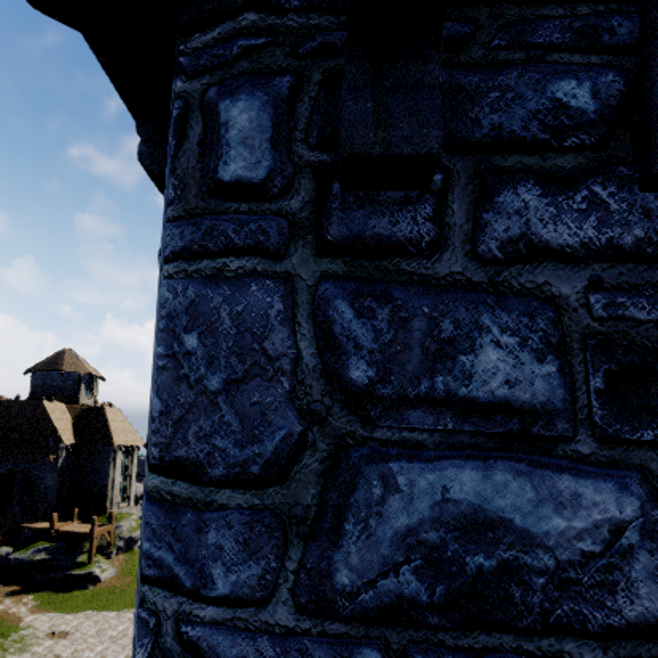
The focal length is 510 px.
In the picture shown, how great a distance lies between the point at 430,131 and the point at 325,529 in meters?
1.33

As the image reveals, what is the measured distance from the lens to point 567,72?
6.57 ft

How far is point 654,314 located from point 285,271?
1.23m

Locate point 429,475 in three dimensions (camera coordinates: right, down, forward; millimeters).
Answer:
(333, 499, 1711)

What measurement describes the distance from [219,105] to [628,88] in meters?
1.43

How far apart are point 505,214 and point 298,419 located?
100 cm

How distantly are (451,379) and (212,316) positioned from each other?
87cm

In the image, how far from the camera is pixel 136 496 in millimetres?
44223

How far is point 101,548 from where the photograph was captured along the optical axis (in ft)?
114

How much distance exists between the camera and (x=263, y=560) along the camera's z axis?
1.64 m

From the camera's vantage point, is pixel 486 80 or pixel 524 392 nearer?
pixel 524 392

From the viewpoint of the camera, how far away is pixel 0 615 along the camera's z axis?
25.7 meters

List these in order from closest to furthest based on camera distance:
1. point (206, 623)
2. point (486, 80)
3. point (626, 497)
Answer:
1. point (206, 623)
2. point (626, 497)
3. point (486, 80)

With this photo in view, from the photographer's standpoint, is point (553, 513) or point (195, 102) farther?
point (195, 102)

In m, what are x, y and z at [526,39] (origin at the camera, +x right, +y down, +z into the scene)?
(0.67, -0.99, 2.03)

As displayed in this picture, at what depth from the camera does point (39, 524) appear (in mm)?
33160

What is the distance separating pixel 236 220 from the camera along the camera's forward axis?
1.89 meters

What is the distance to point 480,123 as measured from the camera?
197 centimetres

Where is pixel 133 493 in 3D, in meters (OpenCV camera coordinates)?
(-17.78, 14.86, 43.07)

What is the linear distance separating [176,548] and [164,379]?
62 cm

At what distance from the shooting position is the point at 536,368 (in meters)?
1.79

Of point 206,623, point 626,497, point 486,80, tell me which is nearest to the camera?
point 206,623

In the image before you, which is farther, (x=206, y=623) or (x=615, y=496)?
(x=615, y=496)
